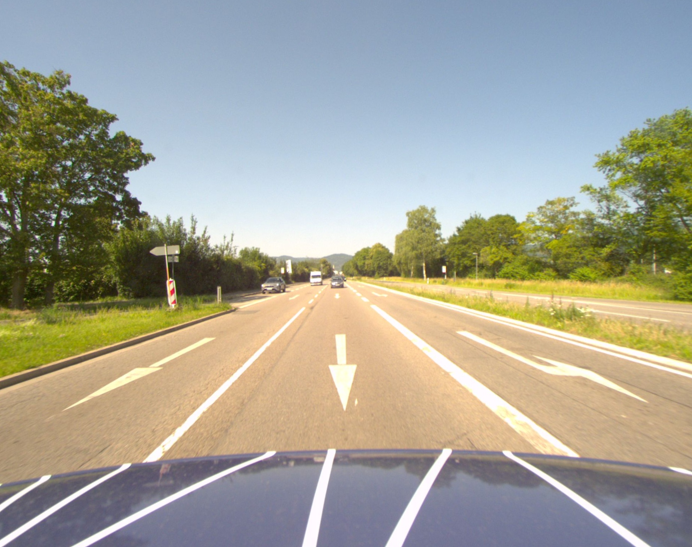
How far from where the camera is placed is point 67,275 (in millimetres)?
18402

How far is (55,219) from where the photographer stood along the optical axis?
1862cm

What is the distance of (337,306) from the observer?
61.0 ft

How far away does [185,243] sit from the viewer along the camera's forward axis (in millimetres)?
27854

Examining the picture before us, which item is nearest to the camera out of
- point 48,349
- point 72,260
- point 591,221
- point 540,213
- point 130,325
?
point 48,349

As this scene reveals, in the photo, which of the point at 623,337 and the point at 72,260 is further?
the point at 72,260

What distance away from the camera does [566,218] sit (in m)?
51.5

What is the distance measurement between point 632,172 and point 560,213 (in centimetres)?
1299

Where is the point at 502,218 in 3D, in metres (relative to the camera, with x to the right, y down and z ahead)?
(30.65, -10.74, 68.76)

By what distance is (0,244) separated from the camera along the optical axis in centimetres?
1676

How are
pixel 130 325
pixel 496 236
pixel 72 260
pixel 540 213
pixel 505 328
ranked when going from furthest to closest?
pixel 496 236, pixel 540 213, pixel 72 260, pixel 130 325, pixel 505 328

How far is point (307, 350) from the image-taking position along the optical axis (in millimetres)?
7716

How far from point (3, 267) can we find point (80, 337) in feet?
36.9

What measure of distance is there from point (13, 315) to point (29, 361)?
13.5 metres

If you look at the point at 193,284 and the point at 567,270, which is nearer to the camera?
the point at 193,284

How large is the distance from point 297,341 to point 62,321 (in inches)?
342

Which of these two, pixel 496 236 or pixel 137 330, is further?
pixel 496 236

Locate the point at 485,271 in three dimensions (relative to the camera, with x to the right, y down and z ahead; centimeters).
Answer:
(2586, -30, 6480)

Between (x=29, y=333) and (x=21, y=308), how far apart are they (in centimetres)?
1048

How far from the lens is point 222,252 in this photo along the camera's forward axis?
105 feet

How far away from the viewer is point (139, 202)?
21.9m

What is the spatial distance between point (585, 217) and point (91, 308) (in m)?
53.4

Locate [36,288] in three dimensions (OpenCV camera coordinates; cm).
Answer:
(-1989, 97, 2112)
